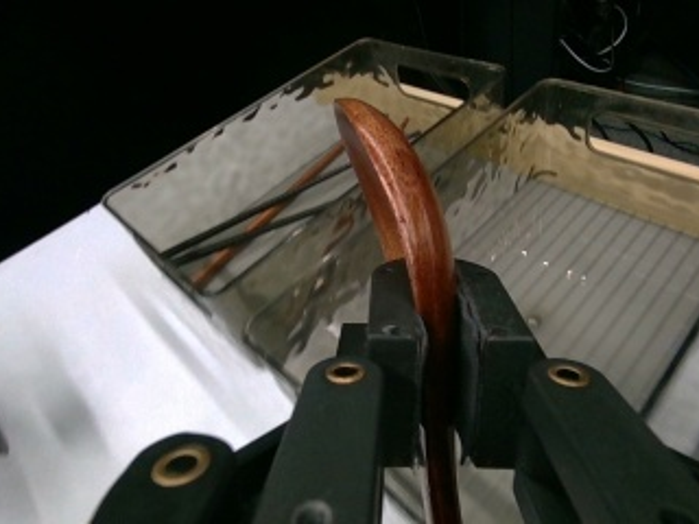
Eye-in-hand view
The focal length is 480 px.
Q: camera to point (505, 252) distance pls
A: approx. 31.3cm
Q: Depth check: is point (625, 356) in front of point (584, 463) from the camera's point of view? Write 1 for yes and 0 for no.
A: 0
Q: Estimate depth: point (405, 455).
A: approx. 7.4cm
